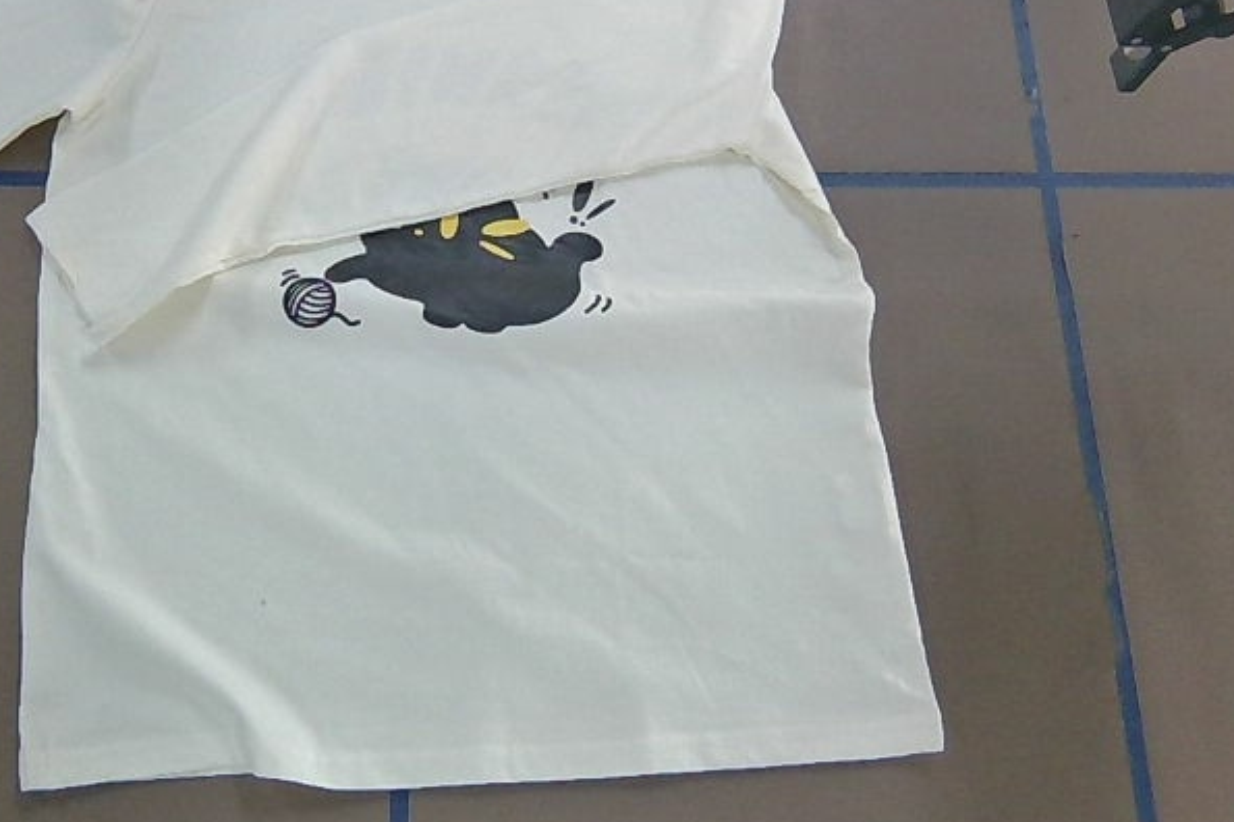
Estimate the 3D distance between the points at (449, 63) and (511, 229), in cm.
12.2
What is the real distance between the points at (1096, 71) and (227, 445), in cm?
60.1
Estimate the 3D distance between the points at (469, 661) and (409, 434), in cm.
13.4
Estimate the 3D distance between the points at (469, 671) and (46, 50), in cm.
47.3
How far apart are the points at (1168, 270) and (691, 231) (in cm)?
29.1
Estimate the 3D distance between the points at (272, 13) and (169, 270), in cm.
19.9
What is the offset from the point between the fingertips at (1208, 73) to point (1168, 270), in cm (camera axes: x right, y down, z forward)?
5.7, 9.1, 15.3
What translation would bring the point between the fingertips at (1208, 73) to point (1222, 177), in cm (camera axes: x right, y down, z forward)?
9.8, 3.2, 16.8
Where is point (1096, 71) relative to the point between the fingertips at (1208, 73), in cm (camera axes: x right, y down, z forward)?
3.5, -4.0, 20.3
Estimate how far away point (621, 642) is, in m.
0.79
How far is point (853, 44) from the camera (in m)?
0.94
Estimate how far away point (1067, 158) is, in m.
0.91
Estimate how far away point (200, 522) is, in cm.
81.9
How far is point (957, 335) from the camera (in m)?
0.86
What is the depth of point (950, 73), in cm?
93.1
